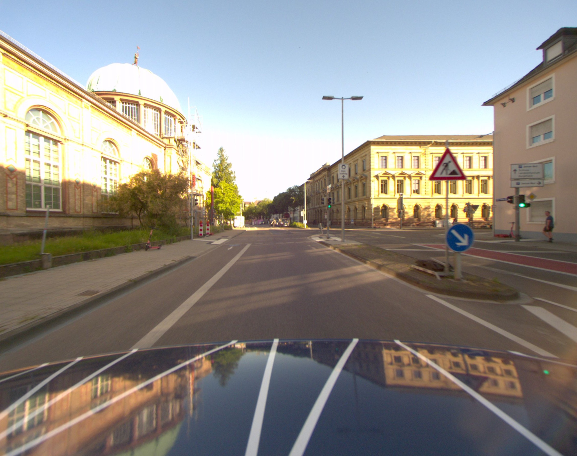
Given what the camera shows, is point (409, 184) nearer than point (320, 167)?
Yes

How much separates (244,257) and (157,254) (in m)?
4.31

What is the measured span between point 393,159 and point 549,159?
30341 mm

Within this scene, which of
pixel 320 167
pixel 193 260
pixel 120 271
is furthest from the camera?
pixel 320 167

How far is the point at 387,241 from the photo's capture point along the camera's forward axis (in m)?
17.1

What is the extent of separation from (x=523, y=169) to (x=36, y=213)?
95.6 ft

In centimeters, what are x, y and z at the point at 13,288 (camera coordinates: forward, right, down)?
(536, -663, 145)

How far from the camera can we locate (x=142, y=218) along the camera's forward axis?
59.2ft

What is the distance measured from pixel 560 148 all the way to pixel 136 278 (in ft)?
79.0

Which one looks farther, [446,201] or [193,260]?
[446,201]

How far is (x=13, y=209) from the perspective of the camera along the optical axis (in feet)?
35.1

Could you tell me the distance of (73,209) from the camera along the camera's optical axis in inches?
549

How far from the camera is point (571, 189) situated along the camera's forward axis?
15.0 metres

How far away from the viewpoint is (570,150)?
15.0 m

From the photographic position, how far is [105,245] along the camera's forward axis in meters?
10.4

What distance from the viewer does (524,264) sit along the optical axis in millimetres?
8670

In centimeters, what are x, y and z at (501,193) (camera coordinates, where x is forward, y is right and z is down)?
(1968, 1699, -280)

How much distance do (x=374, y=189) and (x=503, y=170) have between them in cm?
2551

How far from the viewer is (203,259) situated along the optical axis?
10480mm

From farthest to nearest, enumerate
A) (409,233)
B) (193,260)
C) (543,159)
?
(409,233), (543,159), (193,260)

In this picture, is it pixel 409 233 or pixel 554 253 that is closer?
pixel 554 253

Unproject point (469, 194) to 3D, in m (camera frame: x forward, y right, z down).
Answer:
(46.57, 34.33, -6.44)

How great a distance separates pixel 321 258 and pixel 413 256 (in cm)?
383
